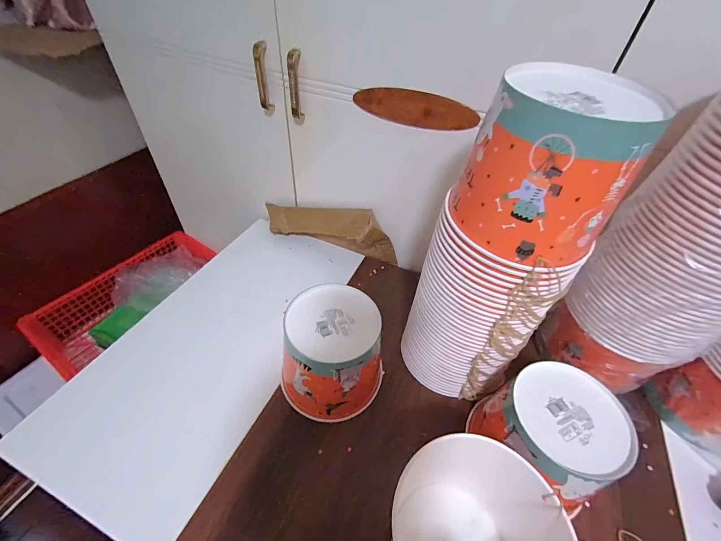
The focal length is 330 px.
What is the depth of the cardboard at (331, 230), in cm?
70.9
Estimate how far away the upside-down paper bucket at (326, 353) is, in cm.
47.6
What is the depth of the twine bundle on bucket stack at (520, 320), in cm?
40.7
